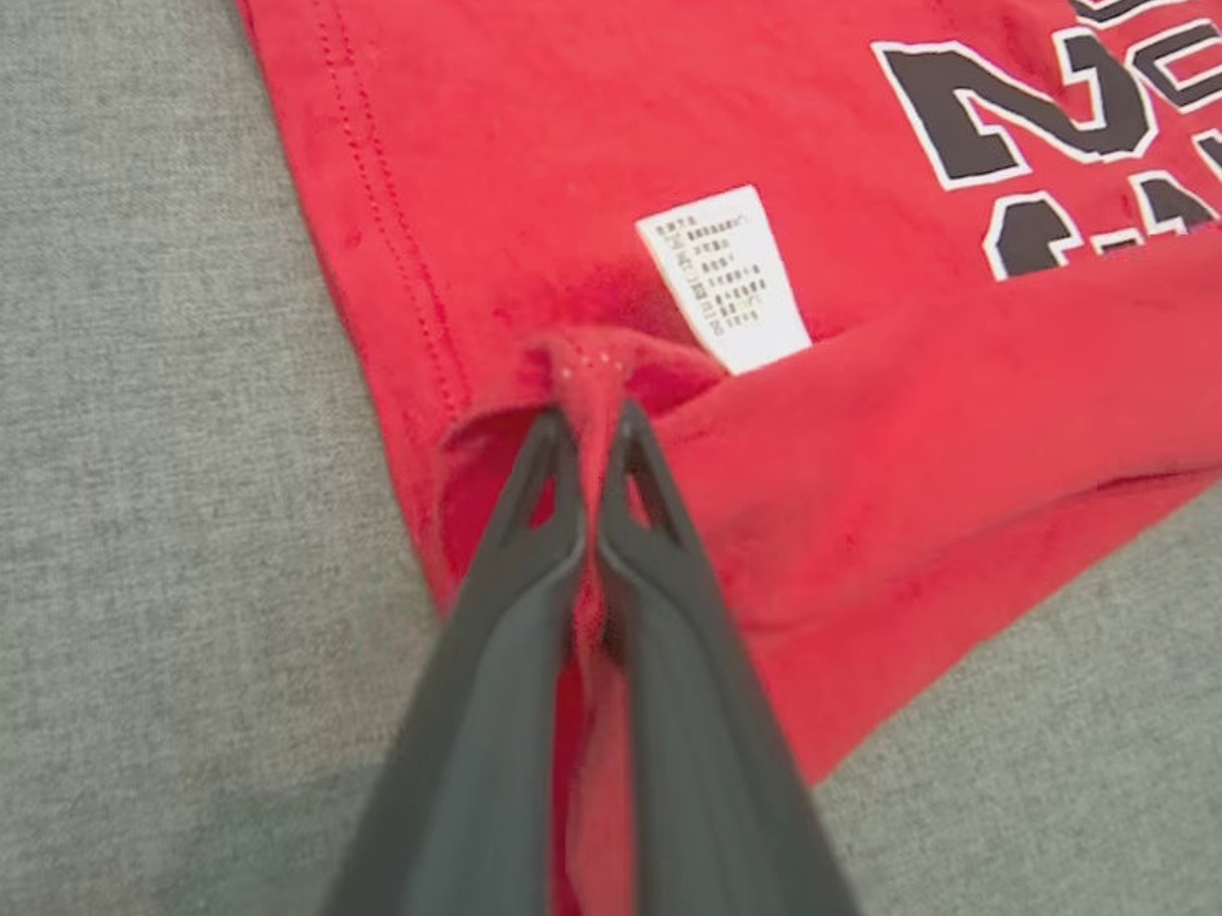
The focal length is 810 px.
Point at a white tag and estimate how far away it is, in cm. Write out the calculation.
Position in the image: (709, 238)
Opposite edges: (676, 301), (782, 265)
Size in pixels = √((782 - 676)² + (301 - 265)²) = 112 px
Actual size ≈ 2.1 cm
Distance from the camera = focal length × actual size / size in pixels = 810 × 2.1 / 112 = 15.2 cm
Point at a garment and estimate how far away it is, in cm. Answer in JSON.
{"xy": [1167, 210], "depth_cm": 20.6}
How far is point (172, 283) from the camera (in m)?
0.142
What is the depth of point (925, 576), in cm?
15.8
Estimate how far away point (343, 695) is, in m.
0.126
